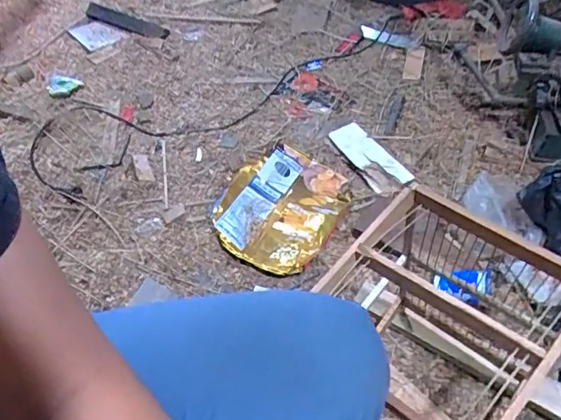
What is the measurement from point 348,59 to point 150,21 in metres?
0.561

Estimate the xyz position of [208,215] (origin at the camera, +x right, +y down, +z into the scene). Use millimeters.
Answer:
(-142, 10, 972)

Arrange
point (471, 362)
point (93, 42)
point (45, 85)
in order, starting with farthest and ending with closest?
point (93, 42)
point (45, 85)
point (471, 362)

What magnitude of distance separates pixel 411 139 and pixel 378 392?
34.02 inches

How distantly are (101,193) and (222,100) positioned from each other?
0.376 meters

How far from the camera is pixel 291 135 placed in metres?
1.123

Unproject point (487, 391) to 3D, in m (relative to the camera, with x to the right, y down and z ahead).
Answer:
(0.321, 0.281, 0.767)

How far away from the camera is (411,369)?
0.813 m

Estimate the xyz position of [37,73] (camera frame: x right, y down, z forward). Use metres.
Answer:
(-0.595, -0.335, 1.212)

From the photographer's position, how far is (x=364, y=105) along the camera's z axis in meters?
1.227

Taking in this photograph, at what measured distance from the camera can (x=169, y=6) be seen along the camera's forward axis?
1.407m

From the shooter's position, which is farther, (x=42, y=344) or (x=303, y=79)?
(x=303, y=79)

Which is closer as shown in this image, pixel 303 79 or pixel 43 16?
pixel 303 79

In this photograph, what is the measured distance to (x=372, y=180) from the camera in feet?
3.474

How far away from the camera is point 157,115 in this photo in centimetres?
116.8

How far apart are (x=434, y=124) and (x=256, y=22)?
574 mm

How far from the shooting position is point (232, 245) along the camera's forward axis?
0.918m

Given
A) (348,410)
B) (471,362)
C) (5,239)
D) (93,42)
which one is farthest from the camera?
(93,42)

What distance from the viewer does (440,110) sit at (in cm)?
120.7

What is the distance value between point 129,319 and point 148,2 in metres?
1.284

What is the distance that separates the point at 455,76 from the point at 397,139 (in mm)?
264

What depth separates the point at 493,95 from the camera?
113.7 cm

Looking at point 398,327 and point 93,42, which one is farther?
point 93,42
